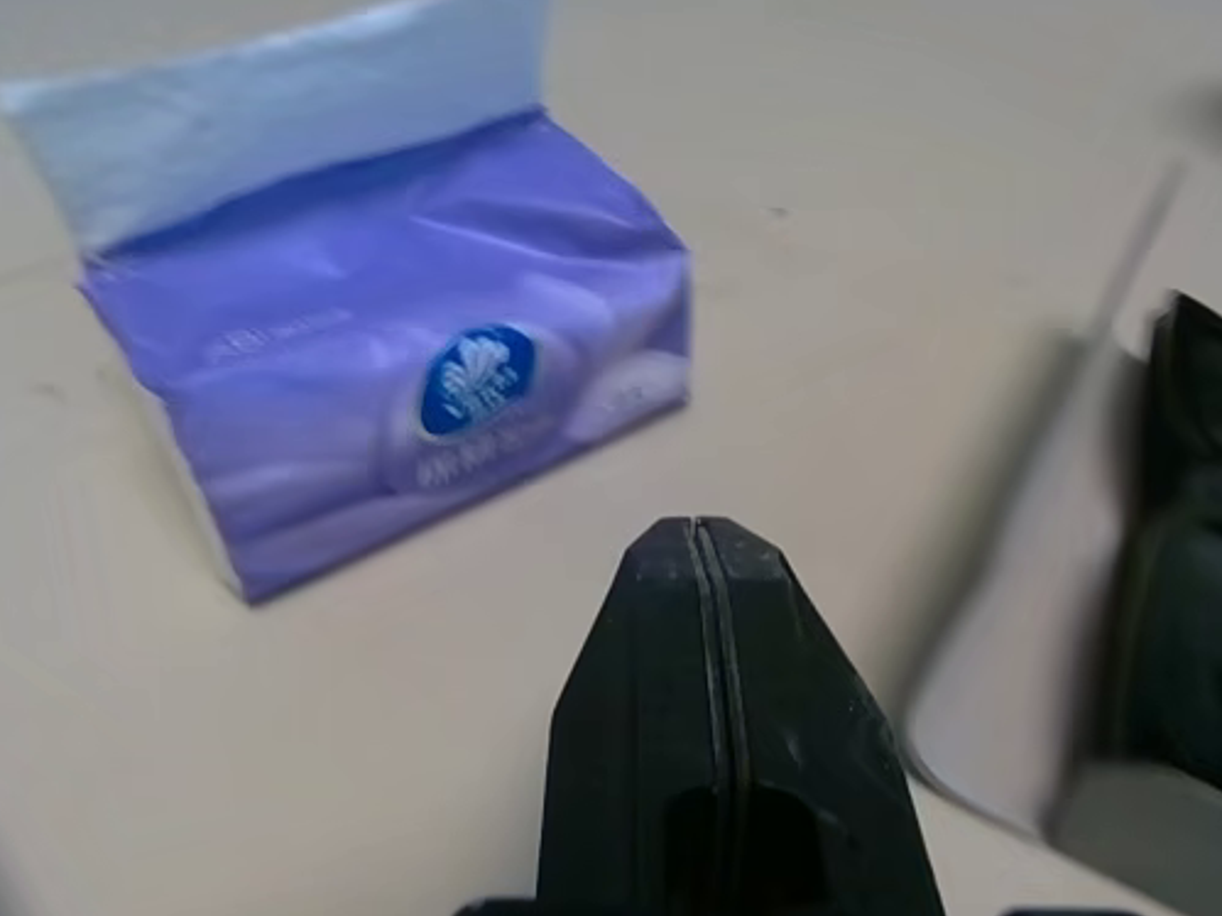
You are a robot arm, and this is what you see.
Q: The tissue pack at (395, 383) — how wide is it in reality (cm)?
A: 11.0
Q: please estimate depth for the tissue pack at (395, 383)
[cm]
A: 18.9
